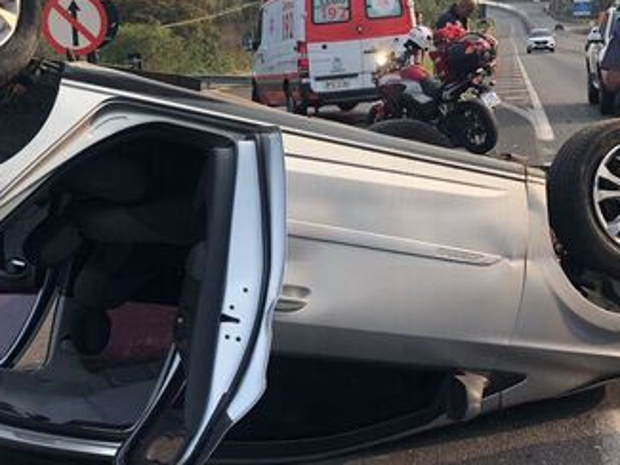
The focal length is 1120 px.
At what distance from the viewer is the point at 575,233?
457cm

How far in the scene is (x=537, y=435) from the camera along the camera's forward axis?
4461 millimetres

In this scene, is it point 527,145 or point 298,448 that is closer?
point 298,448

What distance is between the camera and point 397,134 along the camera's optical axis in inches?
221

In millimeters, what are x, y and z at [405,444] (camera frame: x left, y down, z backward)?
(-360, 813, -4373)

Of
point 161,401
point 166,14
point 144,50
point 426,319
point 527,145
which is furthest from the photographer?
point 166,14

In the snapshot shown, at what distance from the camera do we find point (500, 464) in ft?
13.8

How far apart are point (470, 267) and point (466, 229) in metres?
0.14

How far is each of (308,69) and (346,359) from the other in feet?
48.5

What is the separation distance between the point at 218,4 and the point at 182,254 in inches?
2023

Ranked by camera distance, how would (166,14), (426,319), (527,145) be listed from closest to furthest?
(426,319) < (527,145) < (166,14)

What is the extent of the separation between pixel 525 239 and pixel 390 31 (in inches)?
585

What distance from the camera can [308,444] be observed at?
164 inches

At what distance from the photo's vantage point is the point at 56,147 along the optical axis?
3337mm

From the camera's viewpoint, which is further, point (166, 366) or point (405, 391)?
point (405, 391)

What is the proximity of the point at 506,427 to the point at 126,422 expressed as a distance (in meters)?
1.50

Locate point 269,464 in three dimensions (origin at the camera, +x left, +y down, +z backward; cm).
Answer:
(15, 84, -410)

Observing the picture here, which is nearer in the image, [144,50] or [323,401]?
[323,401]

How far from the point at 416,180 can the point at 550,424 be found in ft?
3.98

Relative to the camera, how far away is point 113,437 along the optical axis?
12.5 ft

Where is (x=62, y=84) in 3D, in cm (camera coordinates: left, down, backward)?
(76, -46, -340)

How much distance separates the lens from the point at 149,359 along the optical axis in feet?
15.4

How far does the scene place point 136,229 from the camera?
13.4 feet
